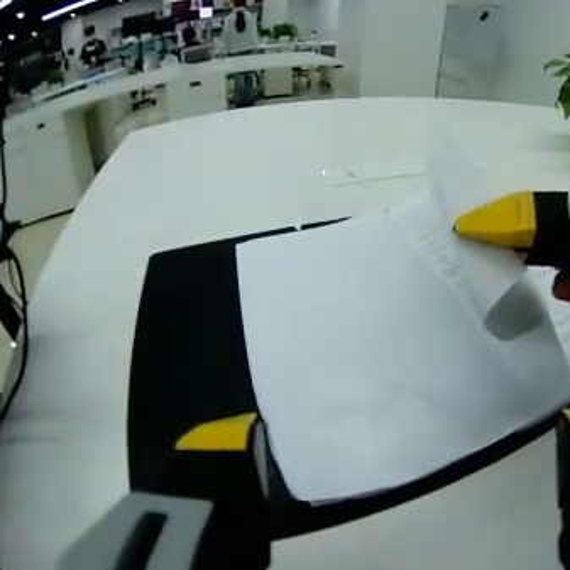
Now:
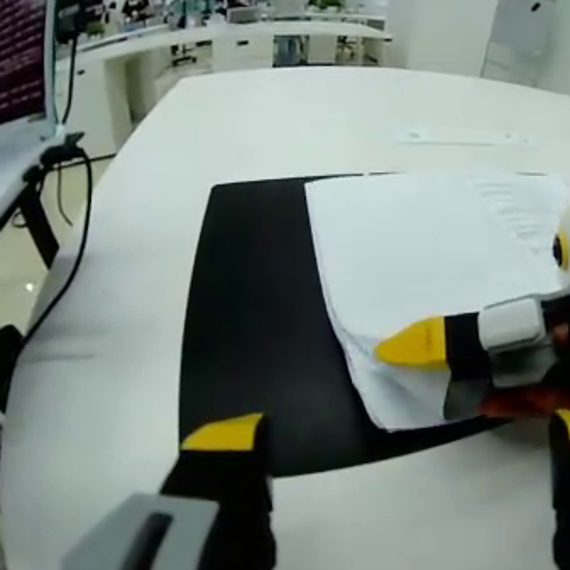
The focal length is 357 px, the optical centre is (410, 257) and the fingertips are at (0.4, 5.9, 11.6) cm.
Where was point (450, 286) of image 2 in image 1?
[370, 344]
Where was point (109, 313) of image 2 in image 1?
[65, 395]
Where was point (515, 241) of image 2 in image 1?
[443, 280]
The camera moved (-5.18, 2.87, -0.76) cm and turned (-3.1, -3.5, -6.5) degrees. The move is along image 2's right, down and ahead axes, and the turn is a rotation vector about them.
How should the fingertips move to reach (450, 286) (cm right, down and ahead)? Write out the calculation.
In image 1: (370, 344)
Lens distortion: small
Without the rotation = (370, 344) rotated by (3.1, 3.5, 6.5) degrees = (384, 320)
Parallax in x = 384 − 450 = -66 px
Pixels from centre = 384 − 410 = -26 px
Depth = (focal length × move right − pixels from centre × move ahead) ÷ parallax = (357 × (-5.18) − (-26) × (-0.76)) ÷ (-66) = (-1849.26 − 19.76) ÷ (-66) = -1869.02 ÷ (-66) = 28.3 cm
Right of the camera = (x − centre x) × depth ÷ focal length = (450 − 410) × 28.3 ÷ 357 = 3.2 cm
Down from the camera = (y − centre y) × depth ÷ focal length = (286 − 257) × 28.3 ÷ 357 = 2.3 cm
Offset = (right, down, depth) − fingertips = (3.2, 2.3, 28.3) − (0.4, 5.9, 11.6) = (2.8, -3.6, 16.7) cm
Between the fingers? no
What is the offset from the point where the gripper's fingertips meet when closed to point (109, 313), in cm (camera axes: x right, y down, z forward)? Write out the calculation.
In image 1: (65, 395)
Lens distortion: too large to triangulate
Depth ≈ 20.9 cm
Right of the camera ≈ -24.4 cm
Down from the camera ≈ 4.6 cm
Offset = (right, down, depth) − fingertips = (-24.4, 4.6, 20.9) − (0.4, 5.9, 11.6) = (-24.8, -1.3, 9.3) cm
Between the fingers? no
